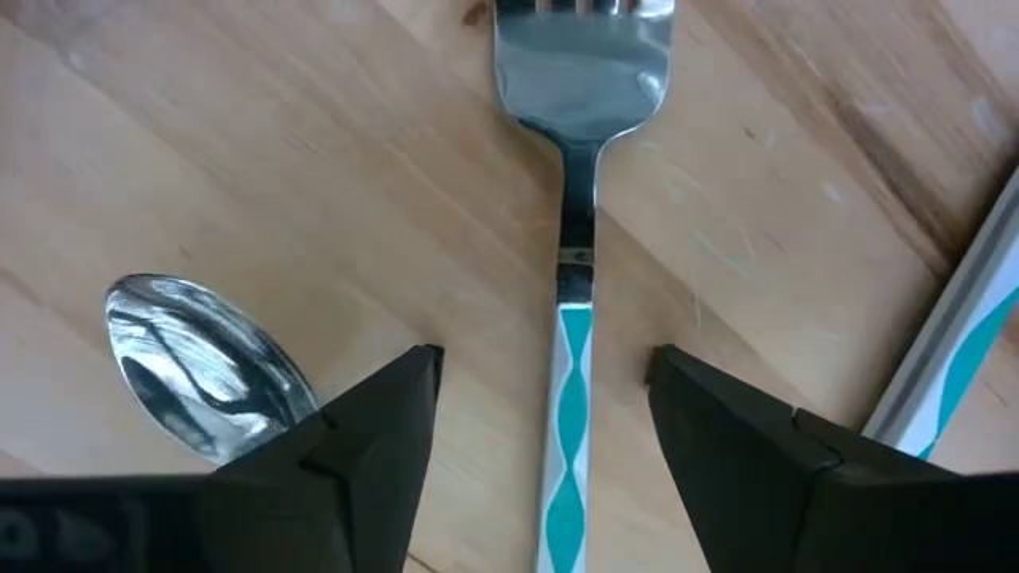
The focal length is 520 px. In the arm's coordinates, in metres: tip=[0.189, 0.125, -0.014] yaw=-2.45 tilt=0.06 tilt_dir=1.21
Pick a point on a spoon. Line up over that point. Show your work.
Spoon: at (199, 358)
Going straight down, the gripper lands at: (557, 375)
Gap right in the image: about -0.075 m
Gap up in the image: about 0.004 m
Image right, in the arm's axes = (cos(yaw), sin(yaw)) = (cos(-2.45), sin(-2.45)) = (-0.770, -0.638)
Image up, in the arm's axes = (-sin(yaw), cos(yaw)) = (0.638, -0.770)
Move = gap right * image right + gap up * image up = -0.075 * (-0.770, -0.638) + 0.004 * (0.638, -0.770) = (0.060, 0.045) m
New position = tip + move = (0.189, 0.125) + (0.060, 0.045) = (0.249, 0.170) m
Length of the move = sqrt(0.060^2 + 0.045^2) = 0.075 m
Lined up before the move (within 0.02 m)? 0.075 >= 0.02, so no
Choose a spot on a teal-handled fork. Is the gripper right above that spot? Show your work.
Teal-handled fork: at (573, 319)
Going straight down, the gripper lands at: (557, 375)
Gap right in the image: about 0.002 m
Gap up in the image: about 0.015 m
Image right, in the arm's axes = (cos(yaw), sin(yaw)) = (cos(-2.45), sin(-2.45)) = (-0.770, -0.638)
Image up, in the arm's axes = (-sin(yaw), cos(yaw)) = (0.638, -0.770)
Move = gap right * image right + gap up * image up = 0.002 * (-0.770, -0.638) + 0.015 * (0.638, -0.770) = (0.008, -0.013) m
New position = tip + move = (0.189, 0.125) + (0.008, -0.013) = (0.197, 0.112) m
Length of the move = sqrt(0.008^2 + (-0.013)^2) = 0.015 m
Lined up (within 0.02 m)? 0.015 < 0.02, so yes
